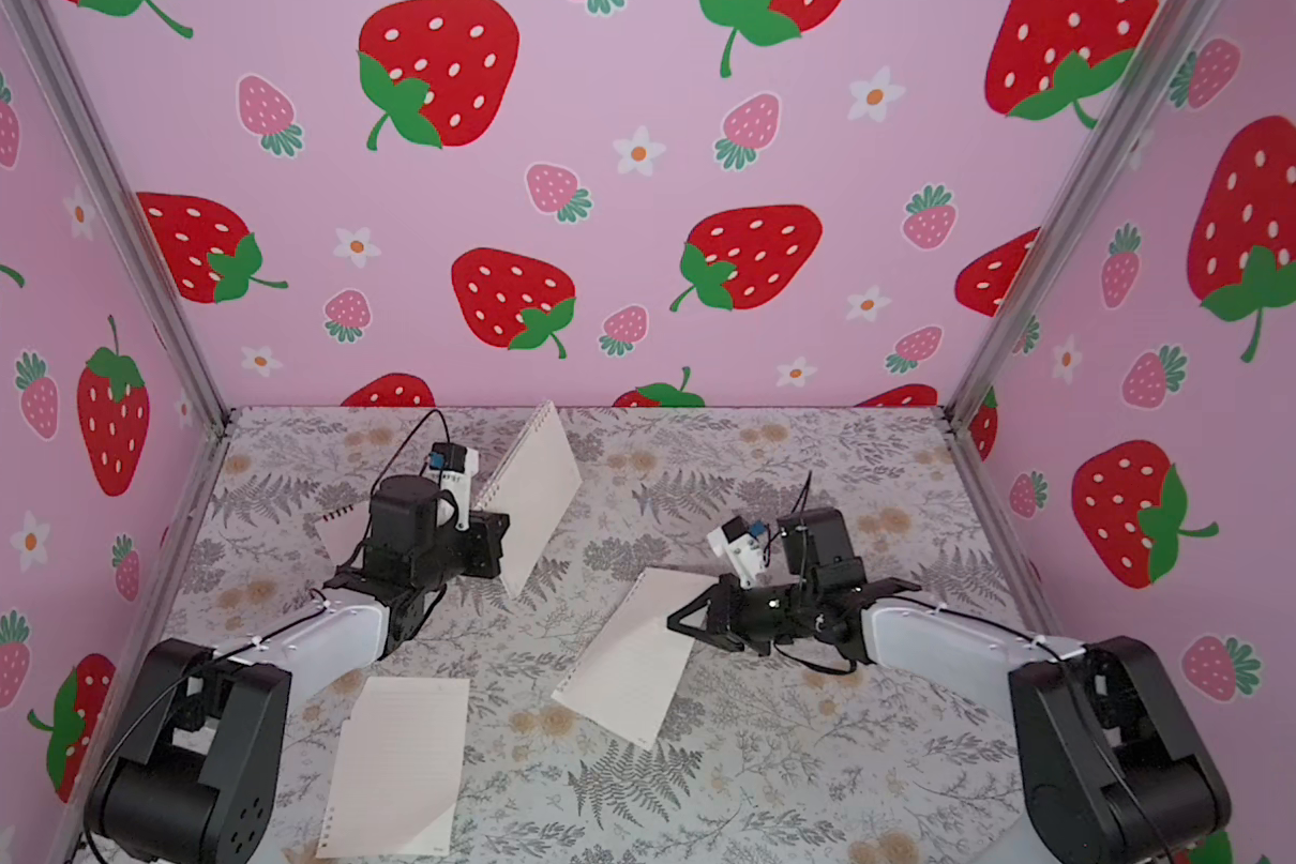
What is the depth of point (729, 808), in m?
0.853
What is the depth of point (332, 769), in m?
0.881
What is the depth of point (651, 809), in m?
0.853
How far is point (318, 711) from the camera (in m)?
0.928
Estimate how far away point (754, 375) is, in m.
1.228
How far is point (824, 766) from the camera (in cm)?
88.1
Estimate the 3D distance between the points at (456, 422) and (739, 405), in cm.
45.1
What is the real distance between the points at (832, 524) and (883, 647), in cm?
13.8
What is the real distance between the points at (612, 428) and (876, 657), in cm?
62.7
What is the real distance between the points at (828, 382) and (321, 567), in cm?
82.1
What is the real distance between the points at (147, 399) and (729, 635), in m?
0.839
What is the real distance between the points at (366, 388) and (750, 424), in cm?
60.8
